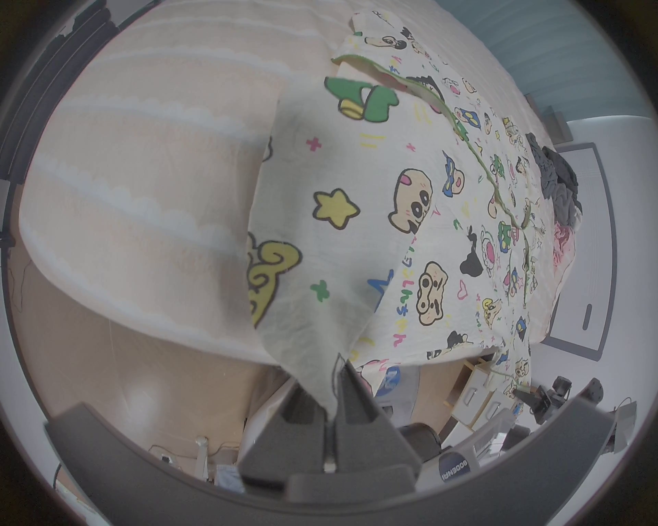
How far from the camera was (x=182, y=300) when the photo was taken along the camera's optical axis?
4.01 inches

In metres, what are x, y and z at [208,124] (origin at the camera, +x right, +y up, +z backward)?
(-0.087, 0.101, -0.092)

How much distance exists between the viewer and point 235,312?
0.114 meters

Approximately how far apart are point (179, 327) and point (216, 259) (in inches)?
2.66

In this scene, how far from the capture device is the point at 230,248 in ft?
0.349

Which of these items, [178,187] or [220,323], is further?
[220,323]

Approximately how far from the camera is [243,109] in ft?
0.322

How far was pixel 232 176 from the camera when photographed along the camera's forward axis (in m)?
0.102

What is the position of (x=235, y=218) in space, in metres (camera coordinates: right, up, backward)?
(-0.061, 0.029, -0.105)

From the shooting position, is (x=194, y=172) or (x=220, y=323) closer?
(x=194, y=172)

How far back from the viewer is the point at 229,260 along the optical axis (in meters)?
0.107

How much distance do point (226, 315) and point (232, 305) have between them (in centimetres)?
1.0

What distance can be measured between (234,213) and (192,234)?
3.2 cm

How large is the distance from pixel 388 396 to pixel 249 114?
555 mm

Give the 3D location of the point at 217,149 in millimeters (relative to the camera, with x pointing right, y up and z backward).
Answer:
(-76, 78, -97)

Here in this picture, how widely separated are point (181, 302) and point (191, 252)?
0.126ft

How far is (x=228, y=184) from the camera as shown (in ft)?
0.334

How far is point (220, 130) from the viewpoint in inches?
3.75

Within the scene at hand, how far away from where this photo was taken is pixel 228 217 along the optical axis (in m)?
0.104

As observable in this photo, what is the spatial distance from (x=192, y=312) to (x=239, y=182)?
0.318ft
